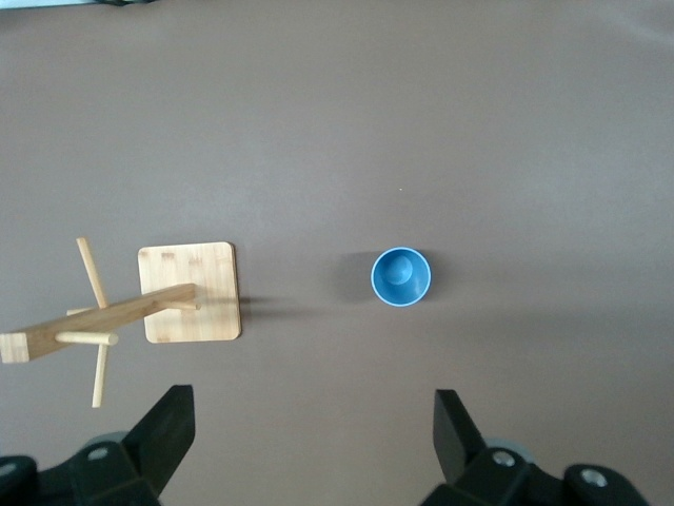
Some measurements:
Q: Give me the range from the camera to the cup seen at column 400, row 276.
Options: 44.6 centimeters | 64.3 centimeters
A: 64.3 centimeters
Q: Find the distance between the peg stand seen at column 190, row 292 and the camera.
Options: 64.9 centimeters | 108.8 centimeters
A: 64.9 centimeters
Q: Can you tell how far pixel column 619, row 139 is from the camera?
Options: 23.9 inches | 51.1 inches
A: 23.9 inches
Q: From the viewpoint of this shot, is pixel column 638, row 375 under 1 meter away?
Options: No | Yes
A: Yes
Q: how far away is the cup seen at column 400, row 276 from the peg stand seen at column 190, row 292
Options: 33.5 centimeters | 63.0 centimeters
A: 33.5 centimeters
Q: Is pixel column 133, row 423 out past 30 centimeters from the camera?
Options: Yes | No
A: Yes
